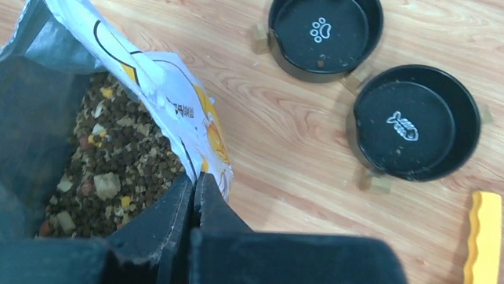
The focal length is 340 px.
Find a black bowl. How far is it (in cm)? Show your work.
Position in the image: (415, 120)
Endpoints: (396, 176), (435, 68)
Size in the image = sqrt((435 - 396)^2 + (176 - 68)^2) = 115 px
Actual size: about 12.3 cm
Distance from the camera = focal length * actual size / size in the image = 340 * 12.3 / 115 = 36.4 cm
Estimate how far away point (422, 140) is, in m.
0.376
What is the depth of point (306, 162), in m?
0.416
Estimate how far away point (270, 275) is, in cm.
3.2
